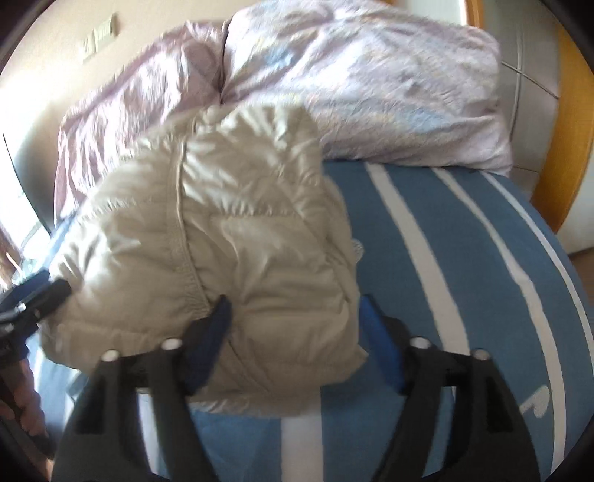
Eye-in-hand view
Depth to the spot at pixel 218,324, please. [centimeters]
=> 8.7
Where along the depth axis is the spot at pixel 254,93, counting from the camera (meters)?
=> 0.328
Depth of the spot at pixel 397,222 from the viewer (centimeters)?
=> 24.9
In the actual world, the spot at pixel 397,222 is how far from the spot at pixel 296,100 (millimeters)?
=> 230
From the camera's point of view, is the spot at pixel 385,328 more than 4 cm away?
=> Yes.
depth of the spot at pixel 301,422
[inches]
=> 4.8
